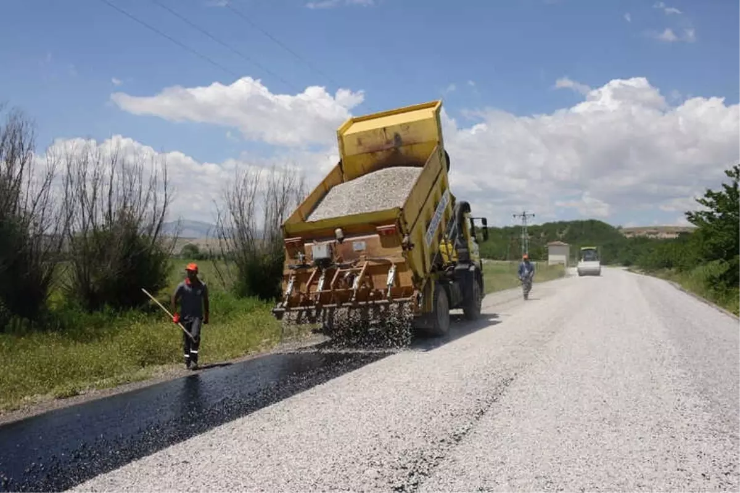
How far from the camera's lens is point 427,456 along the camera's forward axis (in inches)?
165

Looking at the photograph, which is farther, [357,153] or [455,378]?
[357,153]

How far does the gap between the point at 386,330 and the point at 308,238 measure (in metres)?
2.11

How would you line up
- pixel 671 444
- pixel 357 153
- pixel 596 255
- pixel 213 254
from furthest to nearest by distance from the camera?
pixel 596 255, pixel 213 254, pixel 357 153, pixel 671 444

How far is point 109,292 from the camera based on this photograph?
1380 cm

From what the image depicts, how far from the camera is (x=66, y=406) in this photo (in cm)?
643

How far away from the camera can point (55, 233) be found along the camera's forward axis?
493 inches

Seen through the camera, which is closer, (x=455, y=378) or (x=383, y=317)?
(x=455, y=378)

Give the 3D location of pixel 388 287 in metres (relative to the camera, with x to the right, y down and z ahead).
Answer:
(0.29, 0.64, 9.20)

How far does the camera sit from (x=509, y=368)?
7324 millimetres

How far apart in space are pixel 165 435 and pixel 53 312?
8461mm

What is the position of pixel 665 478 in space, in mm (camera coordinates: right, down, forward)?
(1888, 1482, 3775)

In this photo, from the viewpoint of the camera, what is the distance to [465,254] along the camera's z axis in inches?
509

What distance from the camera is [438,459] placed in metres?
4.14

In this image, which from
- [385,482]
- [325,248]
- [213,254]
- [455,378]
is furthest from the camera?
[213,254]

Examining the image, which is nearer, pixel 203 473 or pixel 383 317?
pixel 203 473

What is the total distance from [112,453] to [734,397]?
579cm

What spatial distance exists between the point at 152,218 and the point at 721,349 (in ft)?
41.4

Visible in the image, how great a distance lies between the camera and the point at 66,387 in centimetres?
714

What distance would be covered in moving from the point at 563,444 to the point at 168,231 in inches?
518

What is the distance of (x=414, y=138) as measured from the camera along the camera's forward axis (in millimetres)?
11953

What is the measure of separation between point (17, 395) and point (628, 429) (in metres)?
6.46

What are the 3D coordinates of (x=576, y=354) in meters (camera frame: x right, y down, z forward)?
(2.90, 1.51, 8.30)
